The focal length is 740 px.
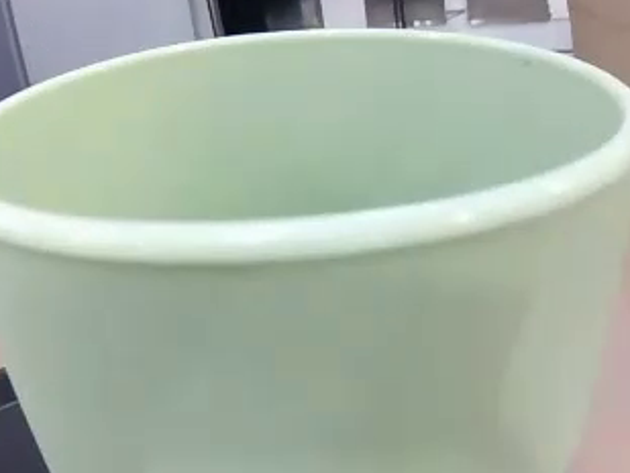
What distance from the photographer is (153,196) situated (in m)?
0.119

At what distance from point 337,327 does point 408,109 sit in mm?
69

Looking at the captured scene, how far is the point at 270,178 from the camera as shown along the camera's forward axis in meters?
0.127

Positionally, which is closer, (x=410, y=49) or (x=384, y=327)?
(x=384, y=327)

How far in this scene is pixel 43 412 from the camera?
0.071 m

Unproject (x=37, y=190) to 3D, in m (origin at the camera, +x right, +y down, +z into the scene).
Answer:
(-0.039, -0.007, 0.099)

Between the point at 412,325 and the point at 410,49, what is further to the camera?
the point at 410,49

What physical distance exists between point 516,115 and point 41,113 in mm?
68

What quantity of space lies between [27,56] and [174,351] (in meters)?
4.423

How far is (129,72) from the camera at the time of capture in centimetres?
11.3

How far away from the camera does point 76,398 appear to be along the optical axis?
64 mm

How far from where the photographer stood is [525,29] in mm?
3564

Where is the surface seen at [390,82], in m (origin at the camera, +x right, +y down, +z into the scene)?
(0.012, -0.025, 0.118)

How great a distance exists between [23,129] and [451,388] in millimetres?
68

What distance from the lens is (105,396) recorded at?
6.2 centimetres

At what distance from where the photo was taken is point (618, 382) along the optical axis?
27.8 cm

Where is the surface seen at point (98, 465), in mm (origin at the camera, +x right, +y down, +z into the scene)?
(-22, 22, 69)

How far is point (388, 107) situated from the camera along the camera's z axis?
0.391 feet

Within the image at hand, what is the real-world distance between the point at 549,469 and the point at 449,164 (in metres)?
0.054
